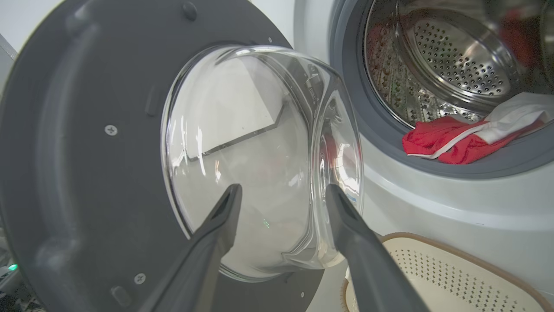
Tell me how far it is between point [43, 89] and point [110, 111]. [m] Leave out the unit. 0.038
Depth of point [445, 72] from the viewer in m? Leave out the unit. 0.541
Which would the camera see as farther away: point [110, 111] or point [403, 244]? point [403, 244]
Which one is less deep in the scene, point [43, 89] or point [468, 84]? point [43, 89]
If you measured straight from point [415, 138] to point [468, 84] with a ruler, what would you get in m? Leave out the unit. 0.312
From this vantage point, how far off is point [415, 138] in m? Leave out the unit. 0.375
